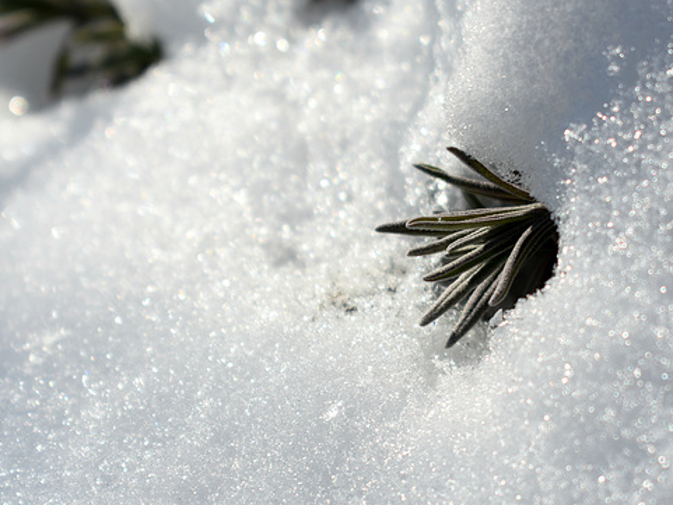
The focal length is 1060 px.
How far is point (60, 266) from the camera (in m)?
0.283
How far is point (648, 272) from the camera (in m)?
0.206
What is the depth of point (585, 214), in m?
0.216
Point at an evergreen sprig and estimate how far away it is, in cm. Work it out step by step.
Location: (483, 245)
Opposite edges: (458, 340), (491, 171)
Apparent span = sqrt((491 - 458)^2 + (340 - 171)^2) = 172 px
Real span ≈ 3.8 cm
Depth = focal length * real span / apparent span = 1060 * 3.8 / 172 = 23.4 cm
